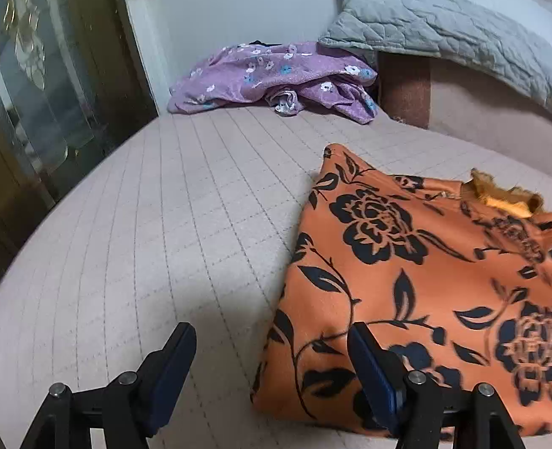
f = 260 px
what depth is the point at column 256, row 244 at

The camera is 22.5 cm from the point at column 256, row 244.

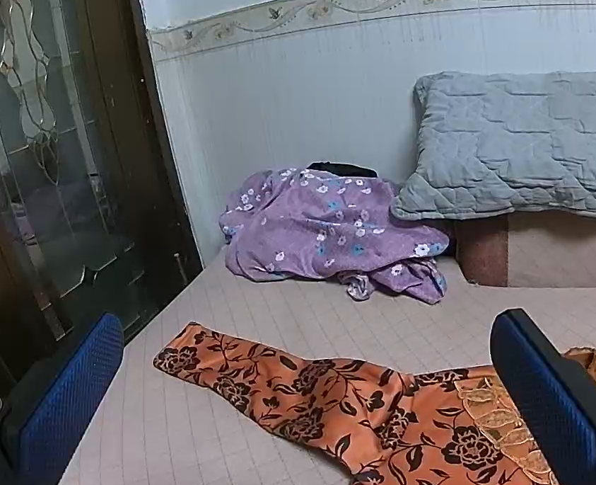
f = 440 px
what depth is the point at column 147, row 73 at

The camera is 113.0 cm from the point at column 147, row 73.

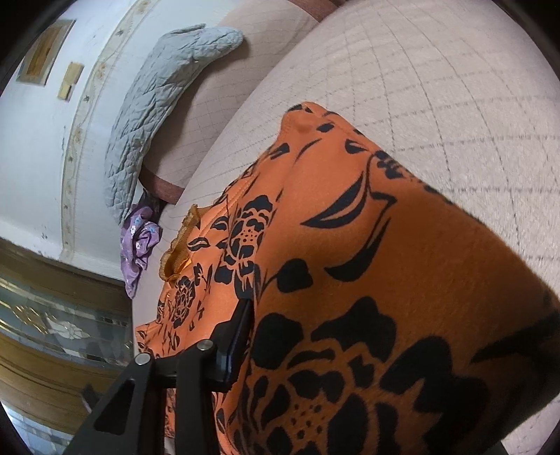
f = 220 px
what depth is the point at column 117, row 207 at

The camera is 50.8 cm from the point at column 117, row 207.

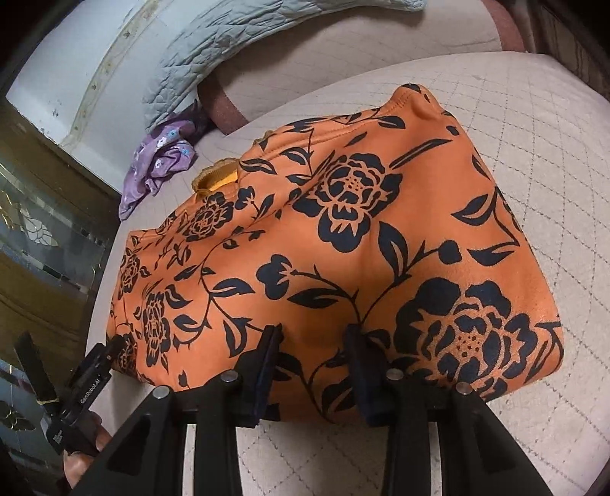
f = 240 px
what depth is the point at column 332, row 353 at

The camera is 10.9 cm from the point at column 332, row 353.

